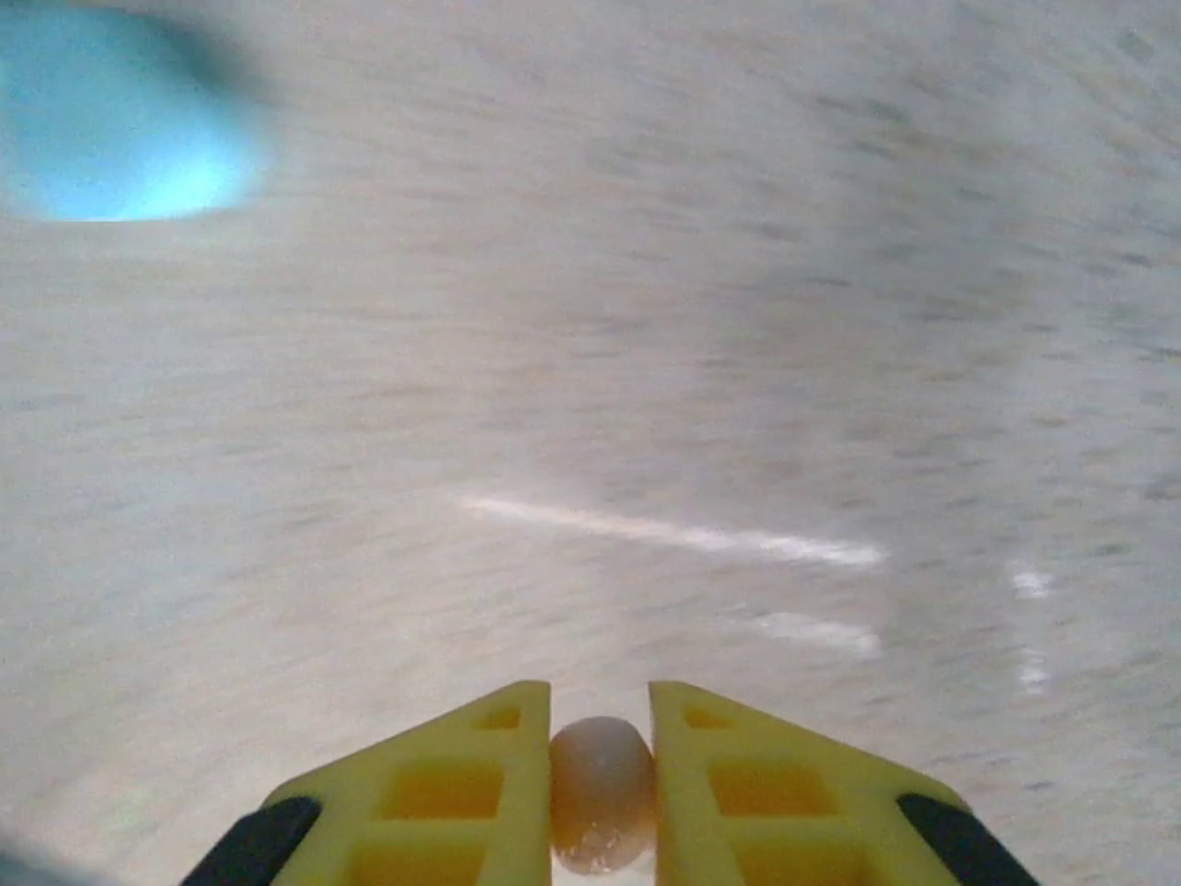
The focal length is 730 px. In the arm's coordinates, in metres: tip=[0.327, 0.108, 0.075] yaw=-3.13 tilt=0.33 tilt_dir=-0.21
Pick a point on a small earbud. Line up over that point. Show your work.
Small earbud: pixel (602, 792)
Spot straight below the gripper: (603, 718)
Offset right in the picture ≈ 0.004 m
Offset up in the picture ≈ 0.001 m
Picture right, in the arm's axes = (cos(yaw), sin(yaw)) = (cos(-3.13), sin(-3.13)) = (-1.000, -0.012)
Picture up, in the arm's axes = (-sin(yaw), cos(yaw)) = (0.012, -1.000)
Move = offset right * picture right + offset up * picture up = 0.004 * (-1.000, -0.012) + 0.001 * (0.012, -1.000) = (-0.004, -0.001) m
New position = tip + move = (0.327, 0.108) + (-0.004, -0.001) = (0.323, 0.107) m
Length of the move = sqrt((-0.004)^2 + (-0.001)^2) = 0.004 m
Lined up before moving (within 0.02 m)? 0.004 < 0.02, so yes
